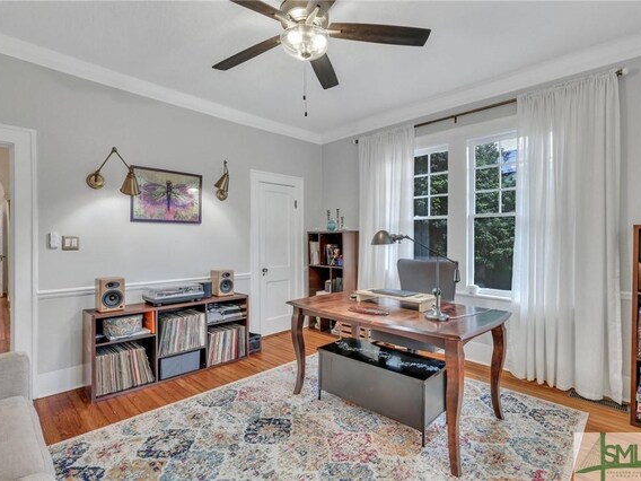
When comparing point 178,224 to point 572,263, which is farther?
point 178,224

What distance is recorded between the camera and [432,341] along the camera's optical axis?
1803 millimetres

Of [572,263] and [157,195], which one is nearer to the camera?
[572,263]

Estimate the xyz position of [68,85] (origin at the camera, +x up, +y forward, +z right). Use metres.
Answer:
(1.26, 2.77, -2.05)

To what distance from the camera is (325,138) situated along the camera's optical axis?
4.73 m

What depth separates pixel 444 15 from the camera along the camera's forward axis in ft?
7.04

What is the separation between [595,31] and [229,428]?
3681mm

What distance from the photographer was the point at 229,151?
3.82m

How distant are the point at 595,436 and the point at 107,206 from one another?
4018mm

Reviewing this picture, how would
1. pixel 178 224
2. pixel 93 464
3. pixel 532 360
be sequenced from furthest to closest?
pixel 178 224, pixel 532 360, pixel 93 464

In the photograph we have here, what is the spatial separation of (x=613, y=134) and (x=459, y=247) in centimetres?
149

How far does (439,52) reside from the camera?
258cm

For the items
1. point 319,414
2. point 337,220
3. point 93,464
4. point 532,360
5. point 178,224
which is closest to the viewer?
point 93,464

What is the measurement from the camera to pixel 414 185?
3.80 metres

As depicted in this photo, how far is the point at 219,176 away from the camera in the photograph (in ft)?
12.3

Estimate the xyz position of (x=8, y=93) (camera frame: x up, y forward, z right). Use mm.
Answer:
(1087, 2520, -2299)

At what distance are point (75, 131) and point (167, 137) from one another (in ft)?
2.46

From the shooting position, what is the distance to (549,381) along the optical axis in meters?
2.71

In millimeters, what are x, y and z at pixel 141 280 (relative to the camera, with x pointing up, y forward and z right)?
(-375, 3184, -1680)

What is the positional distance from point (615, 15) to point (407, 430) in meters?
3.00

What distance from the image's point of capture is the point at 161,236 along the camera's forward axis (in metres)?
3.32

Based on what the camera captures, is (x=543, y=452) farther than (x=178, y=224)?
No

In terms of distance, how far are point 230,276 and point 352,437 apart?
2.06 m
